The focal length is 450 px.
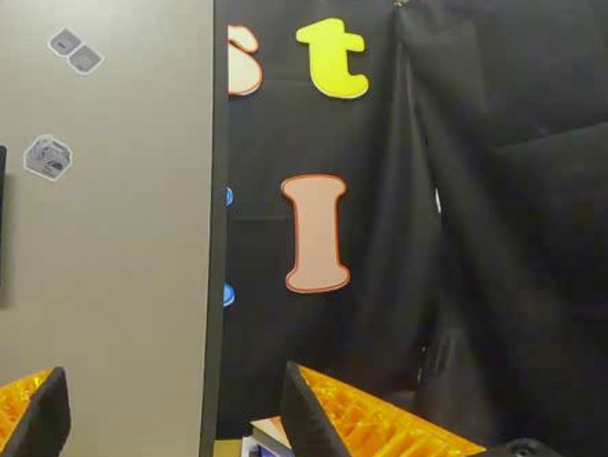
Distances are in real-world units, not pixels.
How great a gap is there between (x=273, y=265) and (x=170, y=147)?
26.70 inches

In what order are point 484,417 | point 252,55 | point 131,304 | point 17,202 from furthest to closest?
point 252,55 → point 484,417 → point 131,304 → point 17,202

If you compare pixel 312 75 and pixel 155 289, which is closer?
pixel 155 289

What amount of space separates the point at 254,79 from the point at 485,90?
1.874 feet

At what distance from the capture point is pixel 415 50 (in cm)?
110.7

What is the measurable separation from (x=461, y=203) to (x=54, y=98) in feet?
2.92

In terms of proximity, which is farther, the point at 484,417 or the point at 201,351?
the point at 484,417

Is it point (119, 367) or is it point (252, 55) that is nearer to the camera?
point (119, 367)

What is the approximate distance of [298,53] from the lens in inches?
43.02

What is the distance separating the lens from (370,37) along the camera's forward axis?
115.0 centimetres

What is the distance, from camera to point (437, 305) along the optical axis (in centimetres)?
107.4

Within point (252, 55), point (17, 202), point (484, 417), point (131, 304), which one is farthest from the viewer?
point (252, 55)

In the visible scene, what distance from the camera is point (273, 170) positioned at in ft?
3.44

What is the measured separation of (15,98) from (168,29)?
17.9cm

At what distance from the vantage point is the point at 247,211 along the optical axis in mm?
1024

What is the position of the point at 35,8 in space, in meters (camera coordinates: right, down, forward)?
(-0.232, -0.228, 0.298)

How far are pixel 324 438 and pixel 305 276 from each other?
953 mm

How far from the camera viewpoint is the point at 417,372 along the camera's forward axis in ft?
3.58

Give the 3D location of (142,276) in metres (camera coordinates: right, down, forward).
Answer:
(-0.141, 0.051, 0.371)

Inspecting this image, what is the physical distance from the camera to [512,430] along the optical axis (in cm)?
78.8

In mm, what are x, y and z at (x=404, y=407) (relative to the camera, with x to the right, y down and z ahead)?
(296, 533, 1075)

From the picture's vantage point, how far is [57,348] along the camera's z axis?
0.32m

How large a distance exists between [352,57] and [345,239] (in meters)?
0.56
